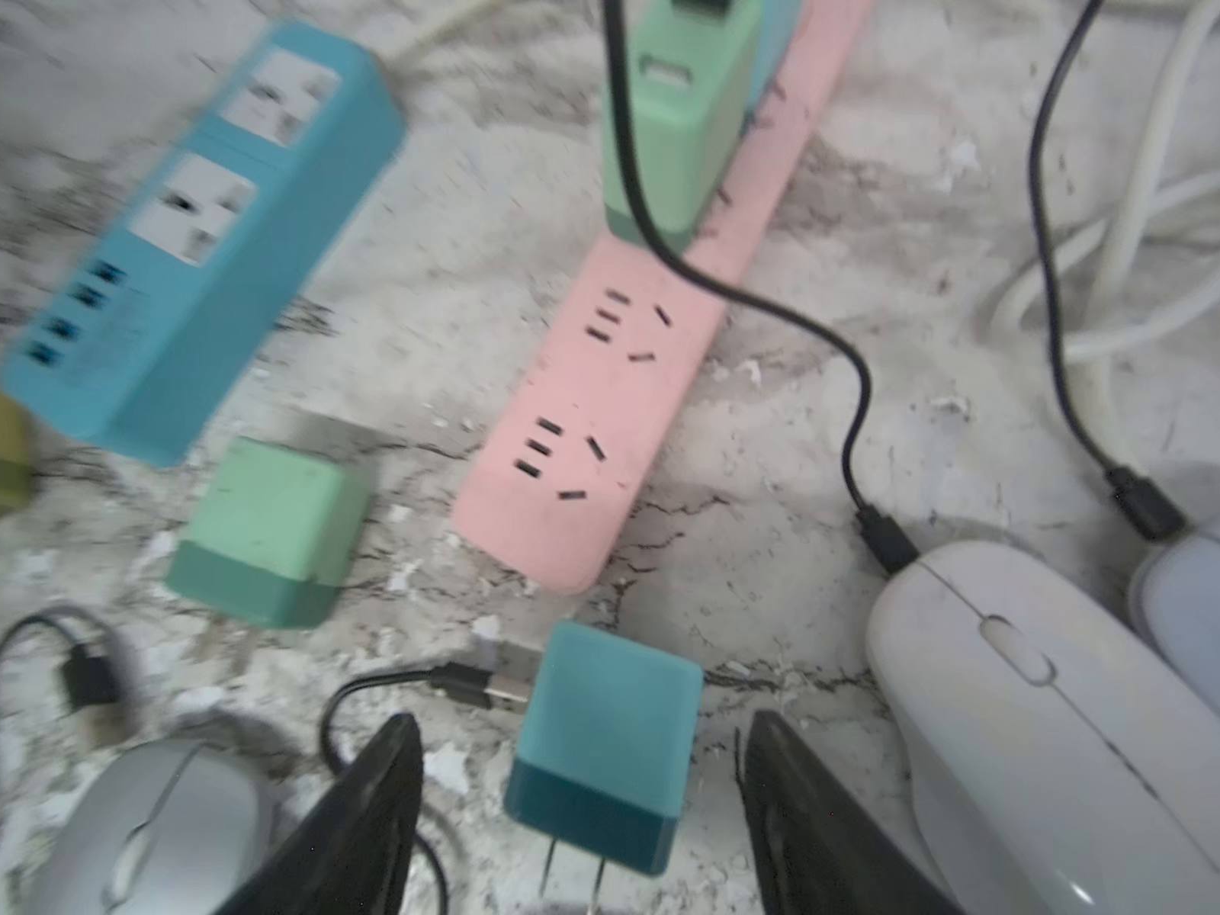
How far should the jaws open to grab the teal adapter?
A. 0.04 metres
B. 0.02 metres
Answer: A.
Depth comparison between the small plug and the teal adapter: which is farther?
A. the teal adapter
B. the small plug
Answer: B.
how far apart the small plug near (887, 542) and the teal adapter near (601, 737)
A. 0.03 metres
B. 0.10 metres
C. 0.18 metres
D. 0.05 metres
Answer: B.
